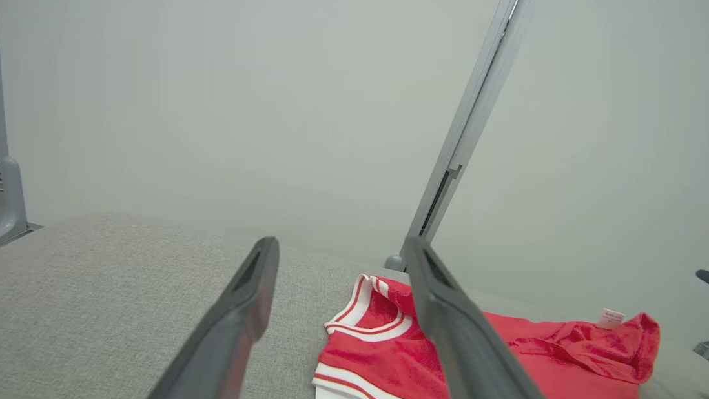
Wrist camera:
Need the camera-distance difference: the spot at (117,254) minus the spot at (169,297). No need to be exact. Use a full sentence.
The front-to-back separation from the spot at (169,297) back to the spot at (117,254) is 45 mm.
Quick one: the spot at (576,219) or the spot at (536,326), which is farther out from the camera? Use a full sentence.
Seen from the camera, of the spot at (536,326) and the spot at (576,219) the further one is the spot at (576,219).
Can you see whether the spot at (157,206) or the spot at (174,15) is farther from the camera? Use a full sentence.
Between the spot at (157,206) and the spot at (174,15), the object deeper in the scene is the spot at (157,206).
Give me the range from the camera to the spot at (254,8). No need to be exact. Use a full sentence.
The spot at (254,8) lies at roughly 630 mm from the camera.
how far is it the spot at (576,219) to the spot at (169,297)
No need to be exact. Use a full sentence.
The direct distance between the spot at (576,219) and the spot at (169,297) works out to 876 mm.
